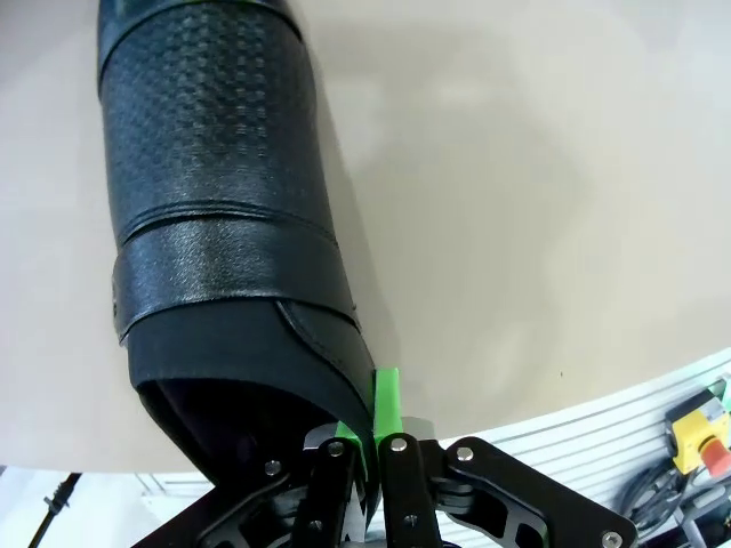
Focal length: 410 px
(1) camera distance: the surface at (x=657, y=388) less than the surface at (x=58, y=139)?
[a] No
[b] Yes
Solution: [a] No
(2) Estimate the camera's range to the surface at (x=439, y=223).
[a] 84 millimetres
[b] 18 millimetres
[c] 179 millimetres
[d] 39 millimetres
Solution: [c] 179 millimetres
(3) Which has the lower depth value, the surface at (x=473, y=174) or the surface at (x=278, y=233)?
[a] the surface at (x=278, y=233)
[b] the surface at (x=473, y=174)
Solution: [a] the surface at (x=278, y=233)
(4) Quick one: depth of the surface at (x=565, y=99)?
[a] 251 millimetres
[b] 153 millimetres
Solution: [b] 153 millimetres
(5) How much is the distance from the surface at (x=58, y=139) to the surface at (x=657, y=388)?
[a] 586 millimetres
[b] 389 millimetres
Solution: [a] 586 millimetres
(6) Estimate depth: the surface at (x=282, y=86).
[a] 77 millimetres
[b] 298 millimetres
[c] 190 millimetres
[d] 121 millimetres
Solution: [d] 121 millimetres
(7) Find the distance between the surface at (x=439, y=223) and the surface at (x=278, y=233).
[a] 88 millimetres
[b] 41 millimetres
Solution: [a] 88 millimetres
